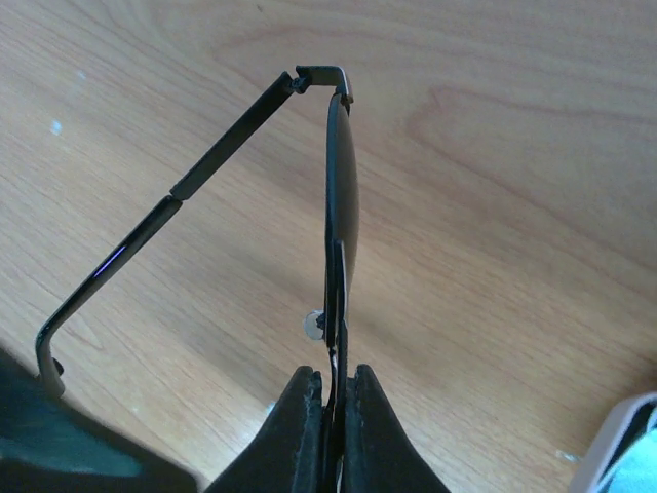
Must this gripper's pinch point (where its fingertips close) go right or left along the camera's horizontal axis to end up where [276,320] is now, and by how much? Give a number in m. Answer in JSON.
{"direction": "left", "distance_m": 0.024}

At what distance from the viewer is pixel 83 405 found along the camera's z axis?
218 millimetres

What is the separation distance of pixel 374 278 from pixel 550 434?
8.2 cm

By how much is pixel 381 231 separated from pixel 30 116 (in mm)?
235

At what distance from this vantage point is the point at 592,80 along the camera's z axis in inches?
5.43

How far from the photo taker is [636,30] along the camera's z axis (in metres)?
0.13

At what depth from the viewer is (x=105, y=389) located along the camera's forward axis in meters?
0.21

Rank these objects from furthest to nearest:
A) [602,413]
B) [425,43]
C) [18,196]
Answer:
[18,196] → [425,43] → [602,413]

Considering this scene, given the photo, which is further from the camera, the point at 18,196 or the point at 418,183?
the point at 18,196

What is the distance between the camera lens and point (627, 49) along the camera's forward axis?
0.442 feet

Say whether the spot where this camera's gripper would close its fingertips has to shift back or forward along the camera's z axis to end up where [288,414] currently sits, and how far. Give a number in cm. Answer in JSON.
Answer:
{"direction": "back", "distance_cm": 2.7}

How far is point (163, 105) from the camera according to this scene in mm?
207

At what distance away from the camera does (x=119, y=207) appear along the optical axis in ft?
0.71

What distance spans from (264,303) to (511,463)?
0.374 feet

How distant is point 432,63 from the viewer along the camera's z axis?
15.8cm

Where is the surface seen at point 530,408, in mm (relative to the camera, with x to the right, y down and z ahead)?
(71, 58, 140)

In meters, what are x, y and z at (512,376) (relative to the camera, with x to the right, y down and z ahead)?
(0.066, 0.047, 0.143)

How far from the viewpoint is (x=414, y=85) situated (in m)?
0.16

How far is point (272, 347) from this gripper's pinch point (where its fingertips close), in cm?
8.7

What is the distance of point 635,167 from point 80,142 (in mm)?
265

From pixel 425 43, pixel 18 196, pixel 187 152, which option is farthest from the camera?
pixel 18 196

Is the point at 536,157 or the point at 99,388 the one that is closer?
the point at 536,157

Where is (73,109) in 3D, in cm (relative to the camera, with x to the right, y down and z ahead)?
(-14.9, -7.9, 23.3)

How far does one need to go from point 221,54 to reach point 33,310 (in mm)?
186

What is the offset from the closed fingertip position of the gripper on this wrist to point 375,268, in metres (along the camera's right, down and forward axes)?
(0.018, -0.023, 0.067)

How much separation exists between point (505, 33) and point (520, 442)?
0.15 meters

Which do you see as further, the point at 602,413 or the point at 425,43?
the point at 425,43
